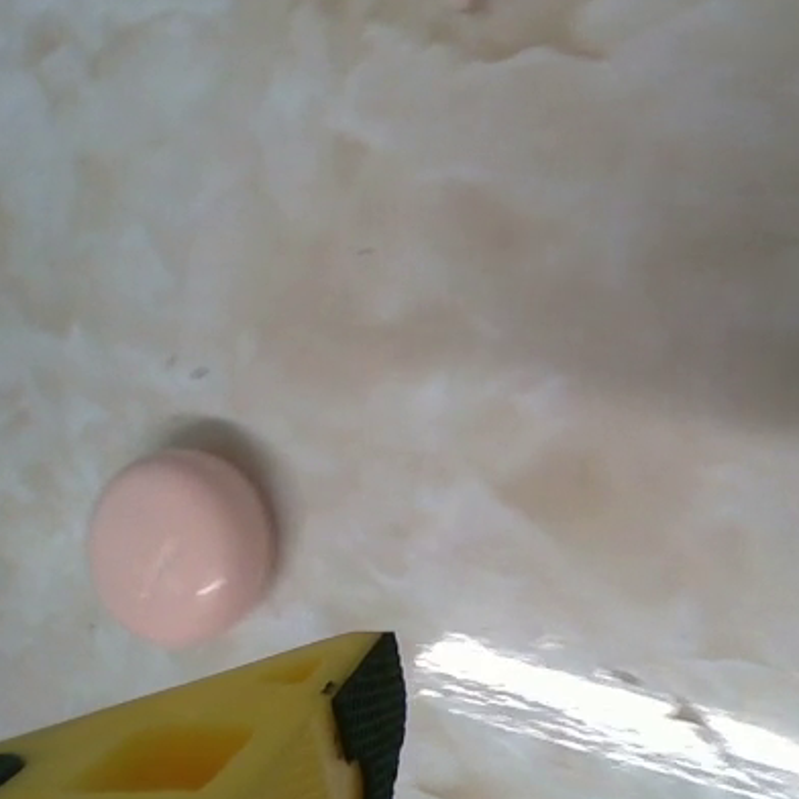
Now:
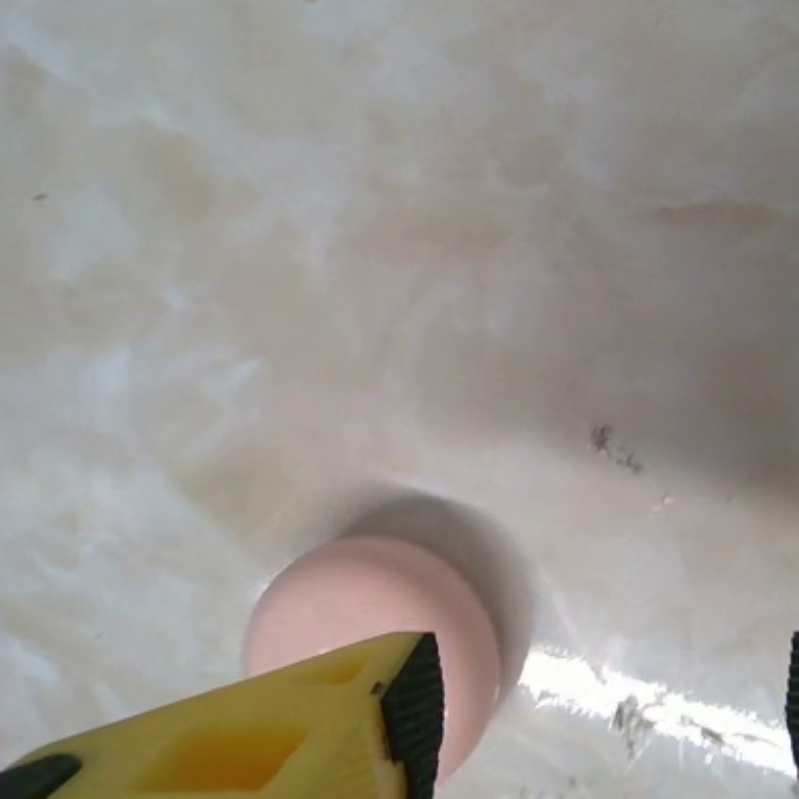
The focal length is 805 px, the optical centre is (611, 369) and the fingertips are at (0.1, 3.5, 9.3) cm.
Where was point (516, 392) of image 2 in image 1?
out of view
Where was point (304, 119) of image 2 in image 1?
[599, 160]
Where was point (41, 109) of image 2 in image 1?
[364, 177]
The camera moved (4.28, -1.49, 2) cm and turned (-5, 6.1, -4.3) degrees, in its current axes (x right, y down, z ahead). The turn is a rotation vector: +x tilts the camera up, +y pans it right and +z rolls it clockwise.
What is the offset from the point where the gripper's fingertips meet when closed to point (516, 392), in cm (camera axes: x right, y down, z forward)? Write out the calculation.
Match in image 1: out of view, so can't triangulate
Depth: about 15.4 cm
Right of the camera = (x - centre x) * depth / focal length = (516 - 611) * 15.4 / 805 = -1.8 cm
Down from the camera = (y - centre y) * depth / focal length = (392 - 369) * 15.4 / 805 = 0.4 cm
From the fingertips = (right, down, depth) - fingertips = (-1.8, 0.4, 15.4) - (0.1, 3.5, 9.3) = (-1.9, -3.1, 6.1) cm
Between the fingers? no
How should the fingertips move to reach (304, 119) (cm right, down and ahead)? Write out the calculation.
Match in image 1: (599, 160)
Lens distortion: small
Corrected for the turn = (599, 160) rotated by (5, -6.1, 4.3) degrees = (530, 78)
Disparity in x = 530 - 304 = 226 px
Pixels from centre = 530 - 611 = -81 px
Depth = (focal length * move right - pixels from centre * move ahead) / disparity = (805 * 4.28 - (-81) * 2) / 226 = (3445.4 - (-162)) / 226 = 3607.4 / 226 = 16.0 cm
Right of the camera = (x - centre x) * depth / focal length = (304 - 611) * 16.0 / 805 = -6.1 cm
Down from the camera = (y - centre y) * depth / focal length = (119 - 369) * 16.0 / 805 = -5.0 cm
From the fingertips = (right, down, depth) - fingertips = (-6.1, -5.0, 16.0) - (0.1, 3.5, 9.3) = (-6.2, -8.5, 6.7) cm
Between the fingers? no
